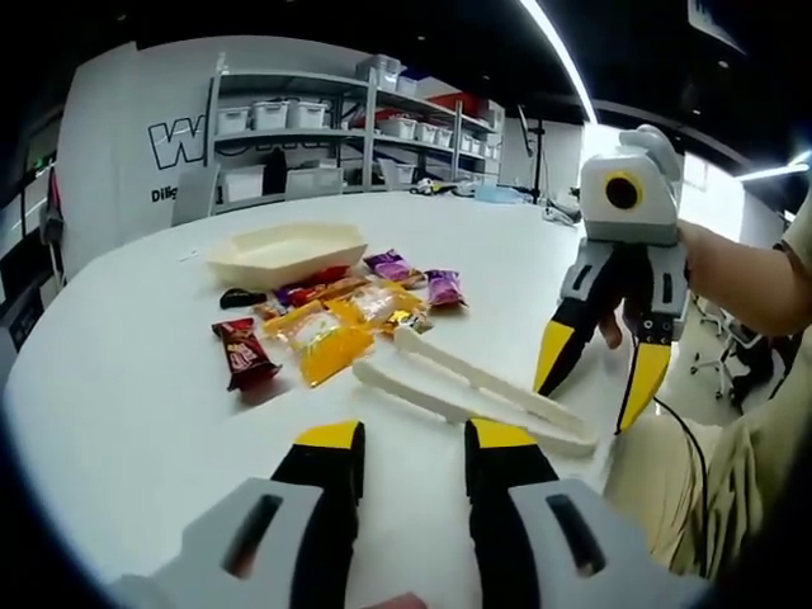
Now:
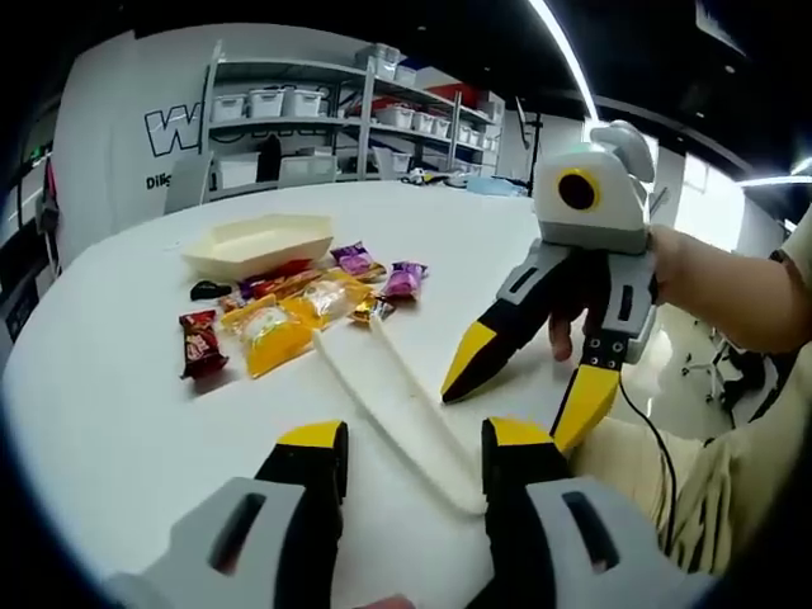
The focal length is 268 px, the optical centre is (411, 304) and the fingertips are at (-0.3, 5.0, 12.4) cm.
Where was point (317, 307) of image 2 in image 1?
[364, 312]
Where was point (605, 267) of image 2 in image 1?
[647, 258]
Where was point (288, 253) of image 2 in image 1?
[325, 259]
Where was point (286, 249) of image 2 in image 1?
[323, 255]
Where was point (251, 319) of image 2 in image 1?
[301, 325]
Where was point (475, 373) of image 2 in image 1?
[558, 369]
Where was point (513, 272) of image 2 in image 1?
[569, 271]
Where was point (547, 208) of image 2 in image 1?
[595, 209]
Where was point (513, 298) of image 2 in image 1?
[578, 295]
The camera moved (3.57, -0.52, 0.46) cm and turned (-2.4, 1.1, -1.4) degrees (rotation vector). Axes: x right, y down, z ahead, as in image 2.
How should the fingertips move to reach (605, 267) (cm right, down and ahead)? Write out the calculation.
Same point in image 1: (647, 258)
Lens distortion: too large to triangulate
Depth by eye: about 13.5 cm
Right of the camera: about 12.2 cm
Down from the camera: about -2.4 cm
Offset = (right, down, depth) - fingertips = (12.2, -2.4, 13.5) - (-0.3, 5.0, 12.4) = (12.5, -7.4, 1.1) cm
Is that point where the fingertips would close? no
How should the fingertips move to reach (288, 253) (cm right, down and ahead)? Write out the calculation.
Same point in image 1: (325, 259)
Lens distortion: too large to triangulate
Depth by eye: about 25.2 cm
Right of the camera: about -12.6 cm
Down from the camera: about -5.3 cm
Offset = (right, down, depth) - fingertips = (-12.6, -5.3, 25.2) - (-0.3, 5.0, 12.4) = (-12.3, -10.3, 12.8) cm
Is that point where the fingertips would close? no
